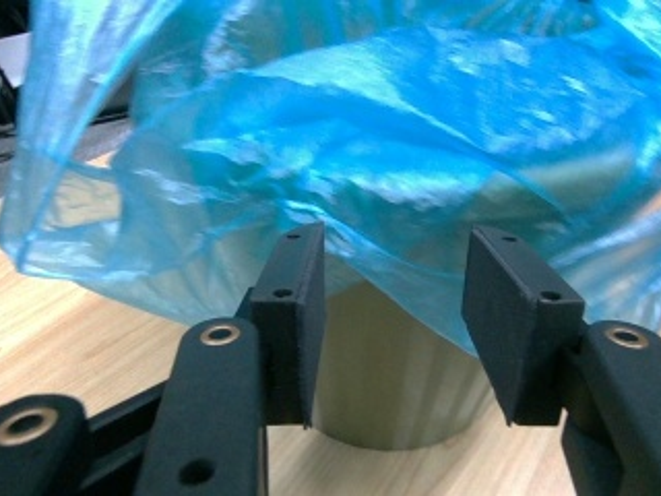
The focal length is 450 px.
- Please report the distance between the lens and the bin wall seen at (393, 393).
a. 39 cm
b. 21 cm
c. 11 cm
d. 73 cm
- b
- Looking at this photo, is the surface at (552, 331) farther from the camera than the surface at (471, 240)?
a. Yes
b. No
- b
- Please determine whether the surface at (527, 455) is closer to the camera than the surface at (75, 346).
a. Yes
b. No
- a
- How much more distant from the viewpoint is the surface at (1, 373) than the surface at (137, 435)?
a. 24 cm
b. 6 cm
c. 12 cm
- a
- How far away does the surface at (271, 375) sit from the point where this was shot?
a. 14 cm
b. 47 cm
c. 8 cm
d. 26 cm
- c
